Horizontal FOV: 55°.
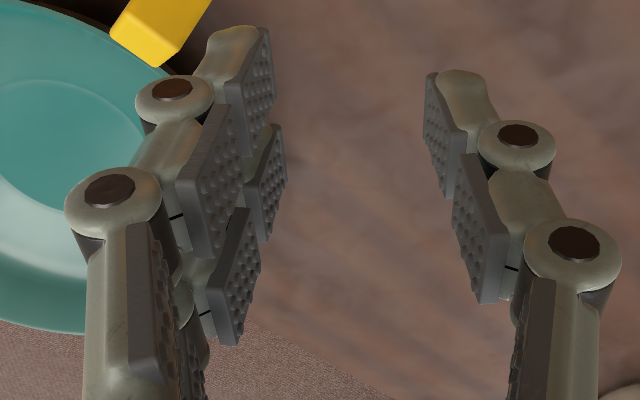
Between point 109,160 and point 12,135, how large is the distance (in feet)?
0.17

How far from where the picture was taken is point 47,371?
7.160 feet

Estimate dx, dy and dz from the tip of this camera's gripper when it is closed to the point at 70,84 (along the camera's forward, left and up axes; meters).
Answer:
(0.168, 0.135, 0.042)

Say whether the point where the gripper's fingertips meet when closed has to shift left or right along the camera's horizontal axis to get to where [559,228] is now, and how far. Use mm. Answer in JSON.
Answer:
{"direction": "right", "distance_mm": 32}

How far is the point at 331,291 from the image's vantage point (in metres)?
0.42

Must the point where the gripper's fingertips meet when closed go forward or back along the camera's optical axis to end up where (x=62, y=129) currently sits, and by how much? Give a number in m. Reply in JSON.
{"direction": "forward", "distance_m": 0.187}

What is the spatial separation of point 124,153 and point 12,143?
2.45 inches

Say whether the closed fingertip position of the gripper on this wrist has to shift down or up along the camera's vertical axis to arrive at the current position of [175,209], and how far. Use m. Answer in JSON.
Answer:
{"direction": "down", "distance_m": 0.019}

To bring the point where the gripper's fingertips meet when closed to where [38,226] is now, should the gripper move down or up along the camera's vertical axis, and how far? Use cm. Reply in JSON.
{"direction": "down", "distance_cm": 3.4}

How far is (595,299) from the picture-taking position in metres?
0.10

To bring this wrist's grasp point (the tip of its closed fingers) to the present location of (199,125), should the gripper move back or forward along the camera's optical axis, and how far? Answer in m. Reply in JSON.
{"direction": "back", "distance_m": 0.036}

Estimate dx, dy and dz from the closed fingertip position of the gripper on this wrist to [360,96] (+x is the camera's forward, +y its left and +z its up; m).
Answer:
(0.174, -0.014, 0.036)

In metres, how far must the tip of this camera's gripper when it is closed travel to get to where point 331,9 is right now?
0.16

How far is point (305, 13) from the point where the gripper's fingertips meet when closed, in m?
0.16

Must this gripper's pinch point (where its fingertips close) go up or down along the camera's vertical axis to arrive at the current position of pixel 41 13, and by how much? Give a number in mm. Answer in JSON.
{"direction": "up", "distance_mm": 56}

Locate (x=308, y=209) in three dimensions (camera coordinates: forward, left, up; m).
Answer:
(0.372, 0.007, -0.006)

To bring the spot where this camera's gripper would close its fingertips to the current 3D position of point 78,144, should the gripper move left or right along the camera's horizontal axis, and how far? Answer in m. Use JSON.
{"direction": "left", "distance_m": 0.141}

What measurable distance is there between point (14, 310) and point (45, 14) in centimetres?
21.1

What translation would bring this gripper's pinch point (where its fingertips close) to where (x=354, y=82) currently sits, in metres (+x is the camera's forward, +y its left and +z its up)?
(0.168, -0.010, 0.043)

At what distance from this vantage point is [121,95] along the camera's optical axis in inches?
12.27
